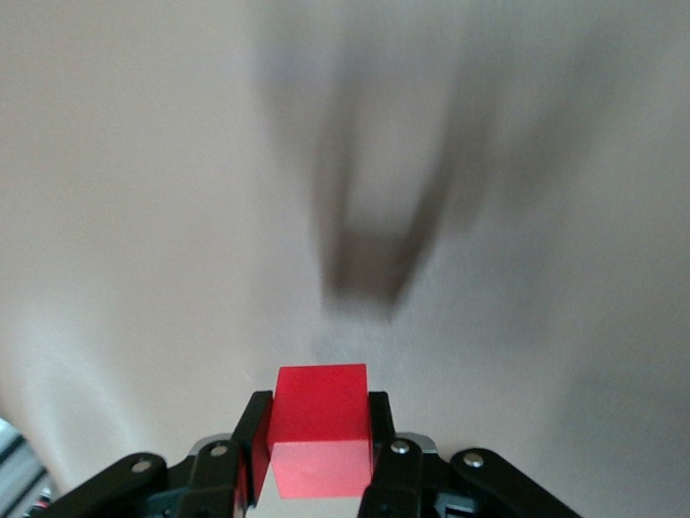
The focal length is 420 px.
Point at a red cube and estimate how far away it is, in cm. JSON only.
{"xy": [319, 431], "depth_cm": 14.1}
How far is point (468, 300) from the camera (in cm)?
19.3
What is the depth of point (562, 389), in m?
0.208
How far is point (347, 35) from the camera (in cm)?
14.7
